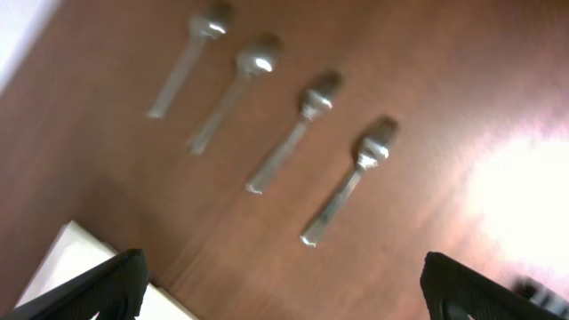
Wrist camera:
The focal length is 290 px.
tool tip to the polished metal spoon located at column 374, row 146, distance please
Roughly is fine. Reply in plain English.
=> It's 290 mm.
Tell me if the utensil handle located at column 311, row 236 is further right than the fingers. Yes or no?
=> Yes
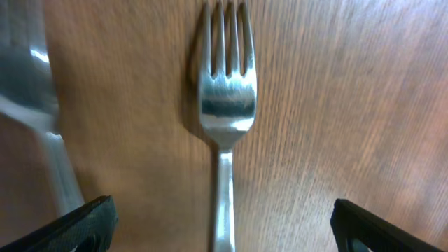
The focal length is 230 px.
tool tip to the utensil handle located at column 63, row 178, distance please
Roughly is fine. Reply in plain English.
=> It's 101 mm.
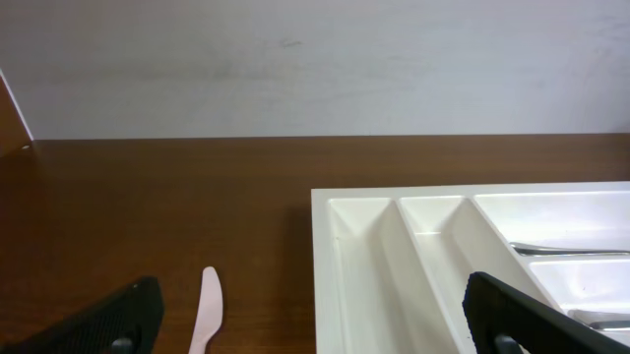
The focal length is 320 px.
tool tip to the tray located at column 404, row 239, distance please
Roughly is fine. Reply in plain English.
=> It's 238 mm.
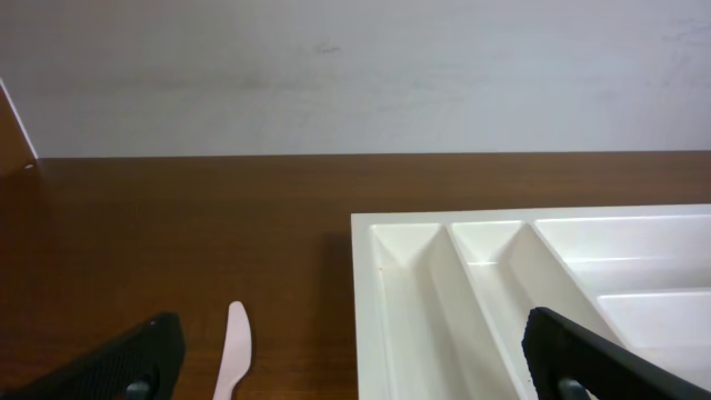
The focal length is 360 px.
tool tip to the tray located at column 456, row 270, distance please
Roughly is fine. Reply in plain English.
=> It's 238 mm.
